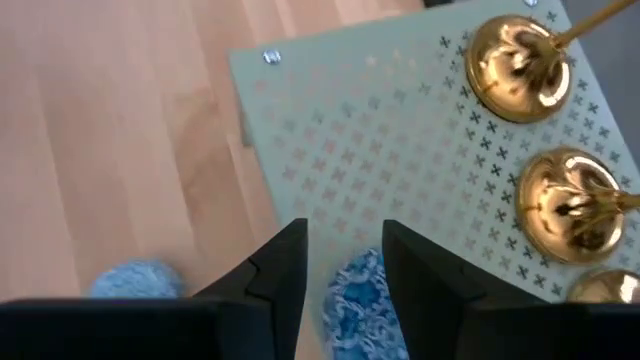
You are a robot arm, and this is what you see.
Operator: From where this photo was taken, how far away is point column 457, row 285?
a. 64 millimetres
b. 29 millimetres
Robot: a
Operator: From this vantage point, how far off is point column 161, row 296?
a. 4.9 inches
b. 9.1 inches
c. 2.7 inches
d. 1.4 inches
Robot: b
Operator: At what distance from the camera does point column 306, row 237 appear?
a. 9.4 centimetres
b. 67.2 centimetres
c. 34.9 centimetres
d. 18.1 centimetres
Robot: a
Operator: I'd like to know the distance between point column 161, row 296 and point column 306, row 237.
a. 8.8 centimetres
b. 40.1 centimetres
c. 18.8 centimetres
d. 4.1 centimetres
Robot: c
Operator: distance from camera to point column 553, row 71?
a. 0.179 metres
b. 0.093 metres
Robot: a
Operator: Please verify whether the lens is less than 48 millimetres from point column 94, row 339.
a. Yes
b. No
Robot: a
